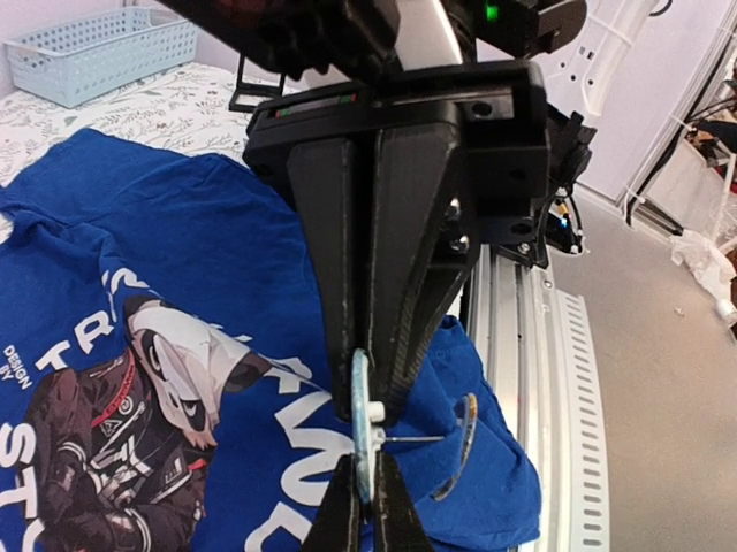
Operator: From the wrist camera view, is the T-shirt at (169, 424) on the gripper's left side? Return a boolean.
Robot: True
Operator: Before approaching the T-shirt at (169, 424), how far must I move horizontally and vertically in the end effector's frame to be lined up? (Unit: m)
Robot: The gripper should go 0.094 meters left and 0.050 meters down.
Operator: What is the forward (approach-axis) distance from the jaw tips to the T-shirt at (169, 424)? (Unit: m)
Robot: The T-shirt at (169, 424): 0.053 meters.
